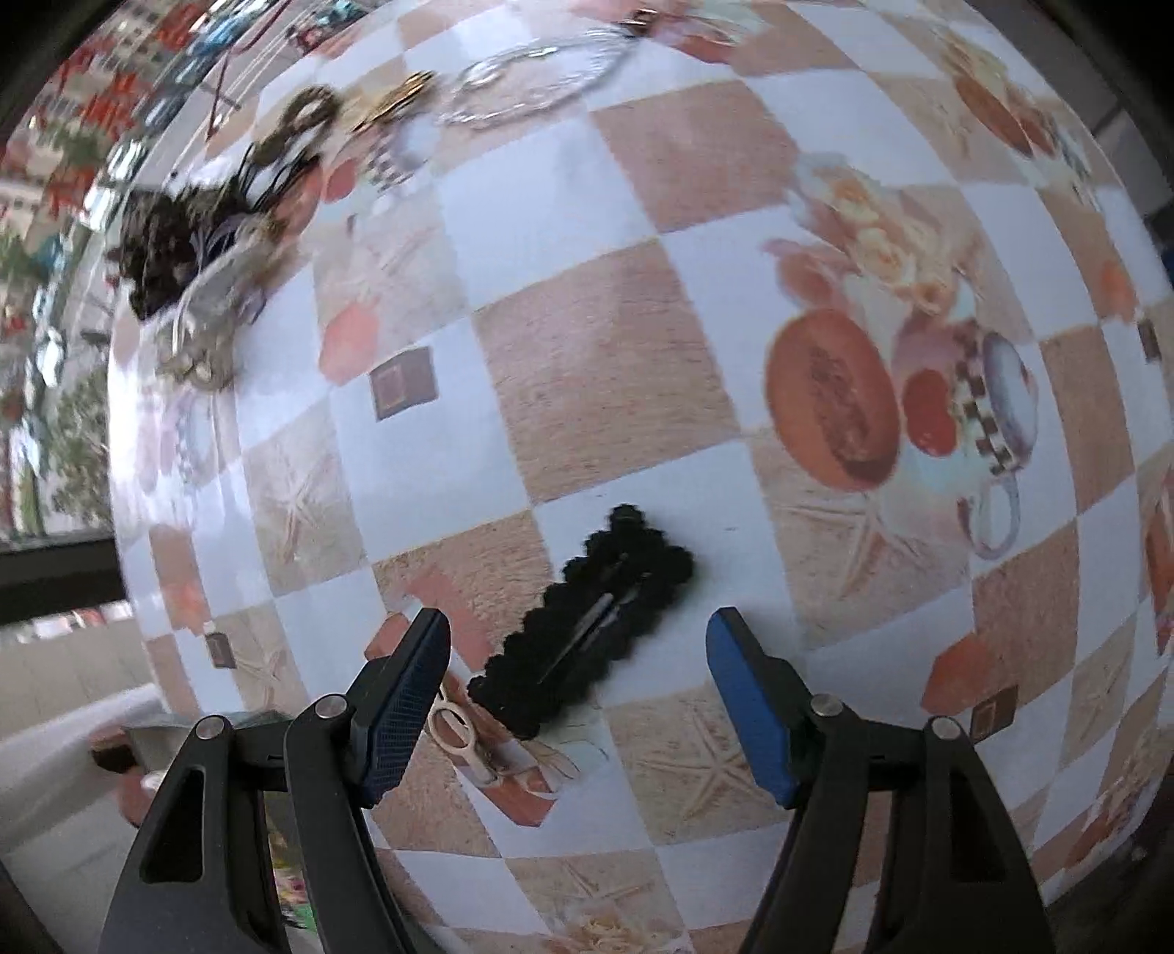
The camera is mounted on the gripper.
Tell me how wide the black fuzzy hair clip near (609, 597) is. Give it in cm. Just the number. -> 2.9
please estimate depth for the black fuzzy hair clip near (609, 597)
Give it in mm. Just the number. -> 121
